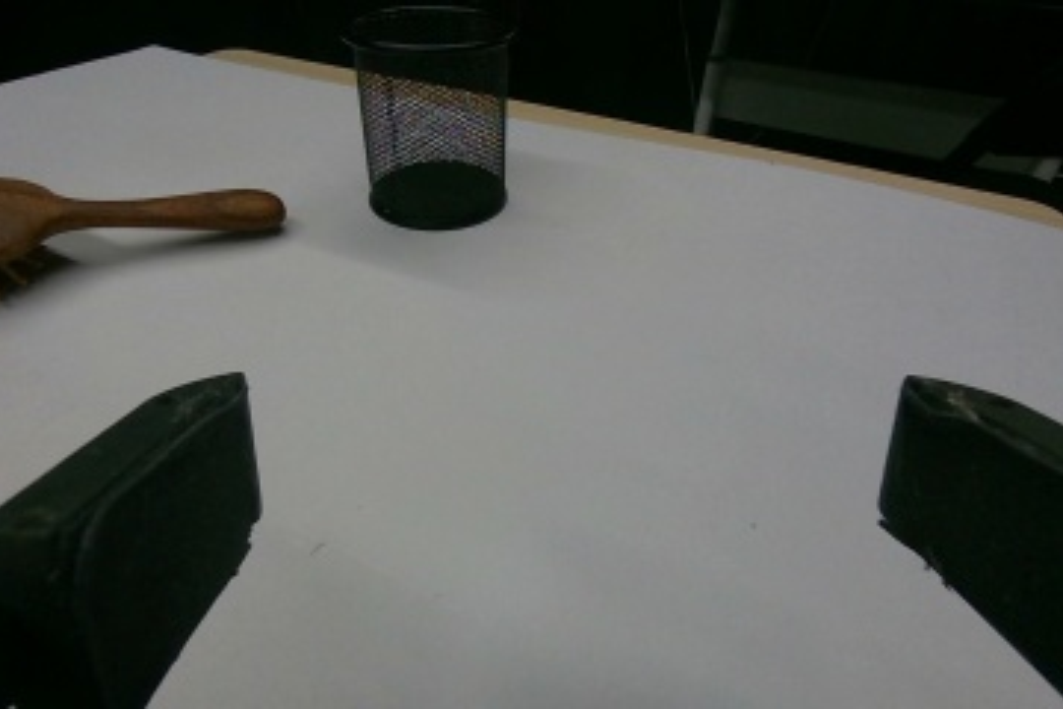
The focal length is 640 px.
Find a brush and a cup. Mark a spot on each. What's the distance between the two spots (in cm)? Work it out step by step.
Brush: at (36, 223), depth ~ 29.5 cm
Cup: at (438, 122), depth ~ 32.4 cm
Difference in the image plane ~ 19.2 cm
Depth difference = 32.4 - 29.5 = 2.9 cm
Straight-line distance = sqrt(difference in the image plane**2 + depth difference**2) = sqrt(19.2**2 + 2.9**2) = 19.4 cm
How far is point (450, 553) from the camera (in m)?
0.203
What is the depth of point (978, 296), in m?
0.323
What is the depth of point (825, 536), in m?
0.211
